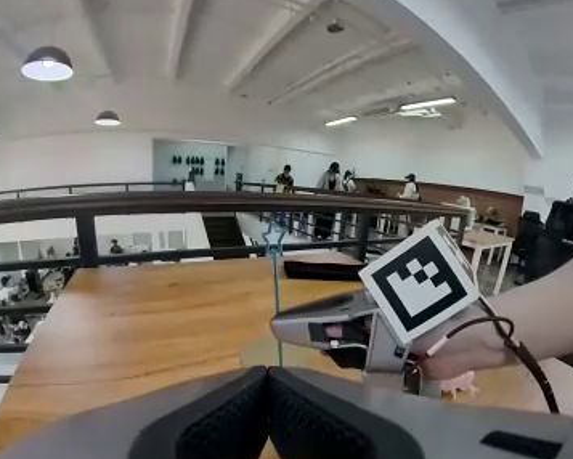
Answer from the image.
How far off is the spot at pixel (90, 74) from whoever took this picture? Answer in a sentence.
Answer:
From where the picture was taken, the spot at pixel (90, 74) is about 3.80 meters away.
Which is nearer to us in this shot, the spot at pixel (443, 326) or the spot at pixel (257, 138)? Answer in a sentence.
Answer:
Of the spot at pixel (257, 138) and the spot at pixel (443, 326), the one nearer the lens is the spot at pixel (443, 326).
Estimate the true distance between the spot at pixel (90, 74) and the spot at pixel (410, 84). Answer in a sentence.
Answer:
The real-world distance between the spot at pixel (90, 74) and the spot at pixel (410, 84) is approximately 6.59 meters.
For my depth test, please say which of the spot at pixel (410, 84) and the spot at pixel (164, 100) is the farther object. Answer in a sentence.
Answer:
Of the spot at pixel (410, 84) and the spot at pixel (164, 100), the camera is farther from the spot at pixel (164, 100).
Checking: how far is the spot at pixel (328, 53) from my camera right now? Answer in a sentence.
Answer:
In this image, the depth of the spot at pixel (328, 53) is roughly 4.06 meters.
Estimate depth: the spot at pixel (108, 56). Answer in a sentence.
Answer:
Relative to the camera, the spot at pixel (108, 56) sits at a depth of 3.51 meters.
